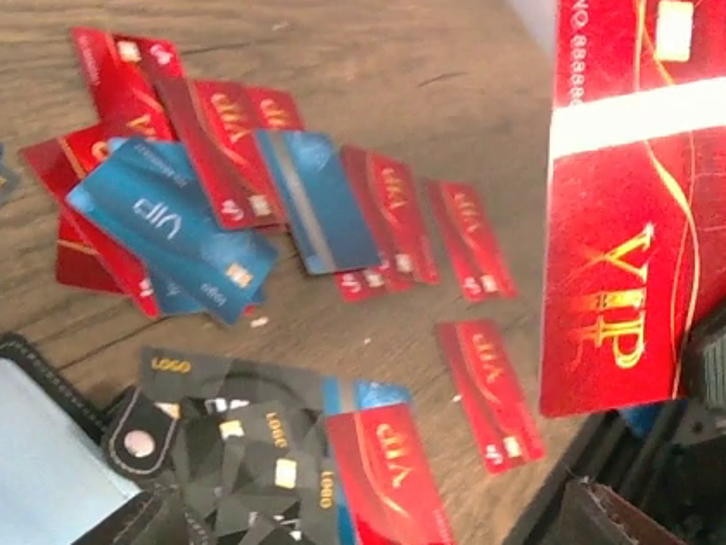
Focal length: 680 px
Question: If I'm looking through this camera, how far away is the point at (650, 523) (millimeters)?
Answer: I'd estimate 77 mm.

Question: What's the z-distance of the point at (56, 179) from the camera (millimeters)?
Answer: That's 275 mm.

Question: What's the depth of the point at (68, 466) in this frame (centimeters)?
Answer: The camera is 21.7 cm from the point at (68, 466).

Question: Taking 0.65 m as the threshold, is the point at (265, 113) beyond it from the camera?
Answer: no

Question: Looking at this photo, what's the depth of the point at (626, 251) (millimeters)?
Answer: Depth: 134 mm.

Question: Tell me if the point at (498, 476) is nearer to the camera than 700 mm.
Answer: yes

